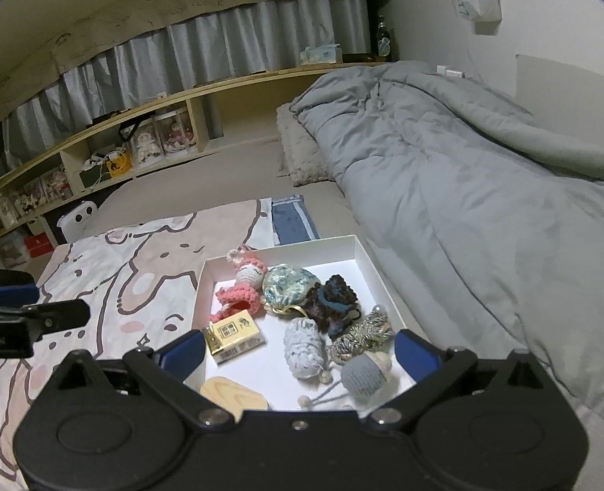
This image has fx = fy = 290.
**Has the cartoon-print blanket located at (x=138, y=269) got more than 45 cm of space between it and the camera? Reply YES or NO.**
YES

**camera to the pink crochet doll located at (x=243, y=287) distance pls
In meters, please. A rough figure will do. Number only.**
0.42

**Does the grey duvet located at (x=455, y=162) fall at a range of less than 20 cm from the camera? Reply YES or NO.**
NO

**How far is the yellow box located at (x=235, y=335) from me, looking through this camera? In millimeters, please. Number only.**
372

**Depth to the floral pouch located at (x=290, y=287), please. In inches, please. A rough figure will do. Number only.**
17

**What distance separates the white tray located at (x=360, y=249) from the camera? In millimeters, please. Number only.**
482

